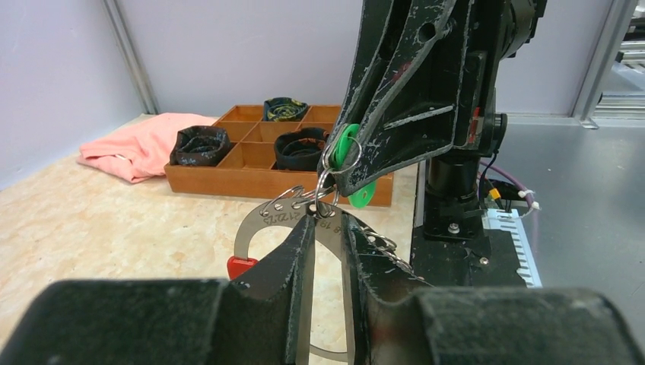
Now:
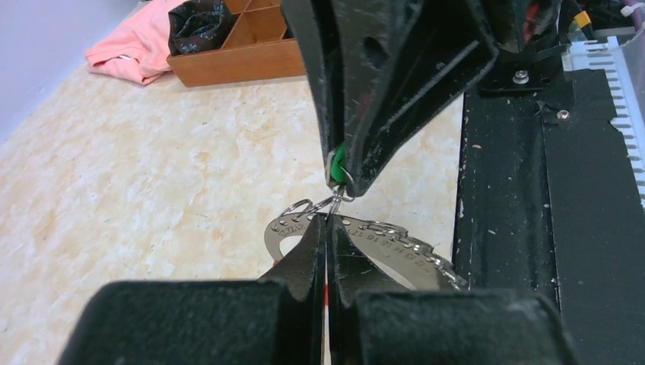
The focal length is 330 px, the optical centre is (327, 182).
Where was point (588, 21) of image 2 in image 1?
[498, 196]
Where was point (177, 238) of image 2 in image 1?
hidden
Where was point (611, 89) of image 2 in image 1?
[516, 246]
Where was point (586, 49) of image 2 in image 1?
[498, 215]
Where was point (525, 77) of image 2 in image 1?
[456, 229]
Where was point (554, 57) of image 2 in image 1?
[477, 217]
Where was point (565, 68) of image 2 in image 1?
[484, 226]
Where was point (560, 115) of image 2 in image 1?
[482, 261]
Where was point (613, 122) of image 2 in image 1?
[518, 271]
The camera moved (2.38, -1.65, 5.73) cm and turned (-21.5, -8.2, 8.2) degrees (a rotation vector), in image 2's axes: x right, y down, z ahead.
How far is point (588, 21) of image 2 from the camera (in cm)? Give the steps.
Same point in image 1: (498, 196)
Lens distortion: small
With the camera's turn undone = (498, 196) rotated by (21.5, 8.2, -8.2) degrees = (570, 29)
Disparity in x = 570 - 588 = -18 px
Pixels from centre = 570 - 327 = 243 px
Depth = (focal length × move right - pixels from centre × move ahead) / disparity = (330 × 2.38 - 243 × 5.73) / (-18) = (785.4 - 1392.39) / (-18) = -606.99 / (-18) = 33.7 cm
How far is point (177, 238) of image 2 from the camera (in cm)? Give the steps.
Same point in image 1: hidden, so can't triangulate
Depth ≈ 32.2 cm
